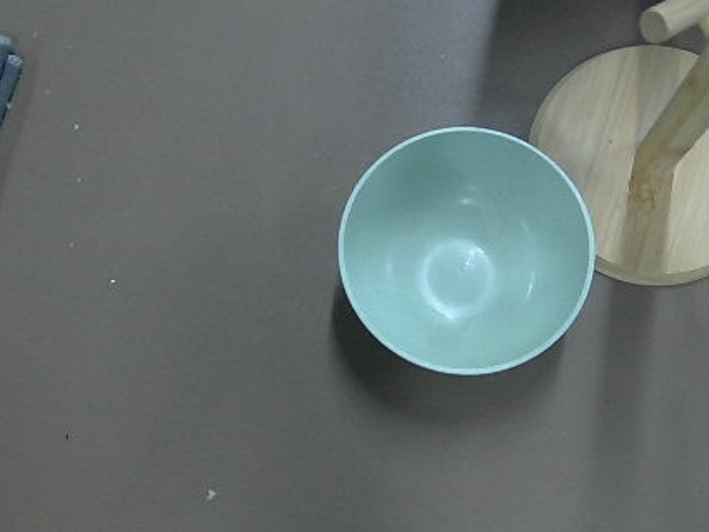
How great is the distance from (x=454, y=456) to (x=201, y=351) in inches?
6.24

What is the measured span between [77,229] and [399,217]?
196 millimetres

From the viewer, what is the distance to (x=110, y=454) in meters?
0.445

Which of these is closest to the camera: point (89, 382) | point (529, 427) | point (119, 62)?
point (529, 427)

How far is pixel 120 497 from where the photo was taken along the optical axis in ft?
1.440

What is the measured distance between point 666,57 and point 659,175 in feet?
0.267

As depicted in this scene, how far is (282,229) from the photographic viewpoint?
0.471 m

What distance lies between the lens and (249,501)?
43.2 centimetres

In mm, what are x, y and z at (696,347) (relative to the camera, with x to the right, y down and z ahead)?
(199, 47, 431)

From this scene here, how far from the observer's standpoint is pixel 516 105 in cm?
47.8

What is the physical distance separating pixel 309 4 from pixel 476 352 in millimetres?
253

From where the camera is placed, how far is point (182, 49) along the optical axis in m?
0.506

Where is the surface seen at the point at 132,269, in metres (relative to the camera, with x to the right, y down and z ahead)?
(-0.131, 0.002, 0.472)

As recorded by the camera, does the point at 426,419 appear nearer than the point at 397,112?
Yes

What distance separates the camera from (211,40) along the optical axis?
0.506 metres

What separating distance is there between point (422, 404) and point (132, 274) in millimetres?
188

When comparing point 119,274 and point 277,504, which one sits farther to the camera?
point 119,274

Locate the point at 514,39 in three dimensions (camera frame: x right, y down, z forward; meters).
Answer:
(0.102, -0.144, 0.490)

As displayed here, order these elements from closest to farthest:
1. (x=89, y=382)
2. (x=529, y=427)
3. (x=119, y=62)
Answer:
1. (x=529, y=427)
2. (x=89, y=382)
3. (x=119, y=62)

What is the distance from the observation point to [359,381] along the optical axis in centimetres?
44.4

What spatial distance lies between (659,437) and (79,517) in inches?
12.93

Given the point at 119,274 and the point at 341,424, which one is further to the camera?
the point at 119,274

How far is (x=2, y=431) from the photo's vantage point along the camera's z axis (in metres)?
0.454
